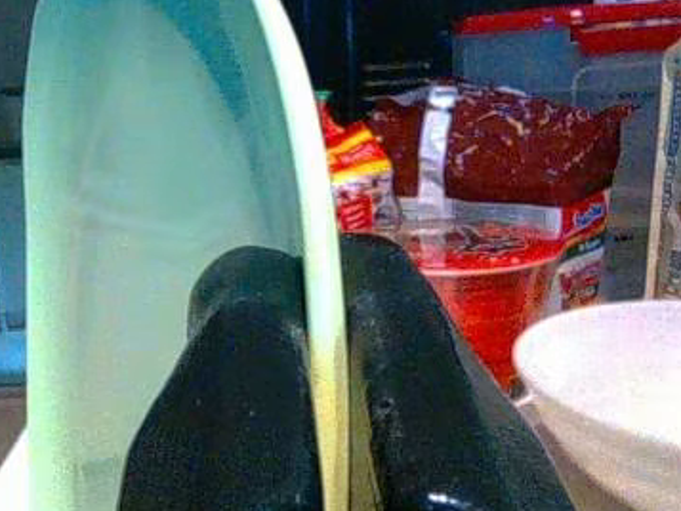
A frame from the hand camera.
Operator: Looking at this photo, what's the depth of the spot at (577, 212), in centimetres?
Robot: 49.6 centimetres, roughly.
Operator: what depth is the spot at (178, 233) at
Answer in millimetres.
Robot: 163 millimetres, roughly.
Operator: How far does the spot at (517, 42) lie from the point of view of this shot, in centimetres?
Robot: It's about 57.8 centimetres away.
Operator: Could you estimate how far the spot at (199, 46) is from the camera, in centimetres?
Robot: 13.8 centimetres, roughly.
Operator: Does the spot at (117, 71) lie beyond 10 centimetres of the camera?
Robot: Yes
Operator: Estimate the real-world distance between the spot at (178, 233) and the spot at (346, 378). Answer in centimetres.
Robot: Estimated: 10.0 centimetres.
